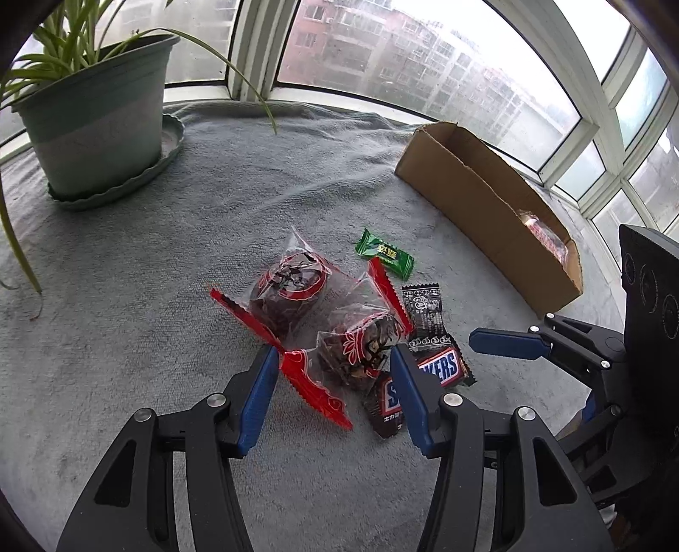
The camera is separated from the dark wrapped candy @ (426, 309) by 168 millimeters.
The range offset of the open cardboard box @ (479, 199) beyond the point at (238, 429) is 150 millimeters.
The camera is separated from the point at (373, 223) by 212 millimeters.
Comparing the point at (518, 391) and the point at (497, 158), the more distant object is the point at (497, 158).
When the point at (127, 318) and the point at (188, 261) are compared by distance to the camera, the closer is the point at (127, 318).
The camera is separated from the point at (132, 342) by 108 millimeters.
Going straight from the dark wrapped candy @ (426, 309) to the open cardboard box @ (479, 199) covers 135 millimeters.
